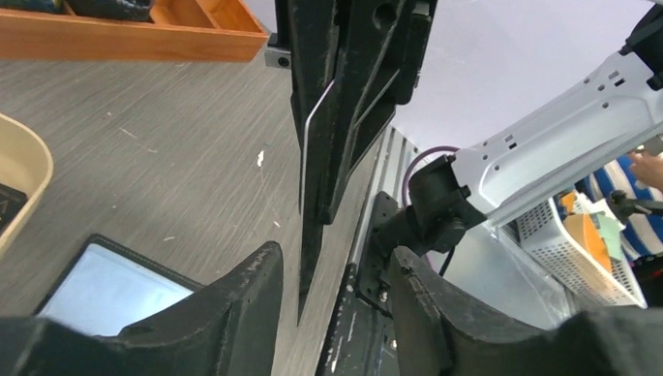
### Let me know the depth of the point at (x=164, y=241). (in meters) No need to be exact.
0.36 meters

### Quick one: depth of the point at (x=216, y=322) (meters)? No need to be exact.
0.08 meters

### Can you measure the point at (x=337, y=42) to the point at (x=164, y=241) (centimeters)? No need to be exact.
26 centimeters

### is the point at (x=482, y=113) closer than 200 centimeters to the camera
Yep

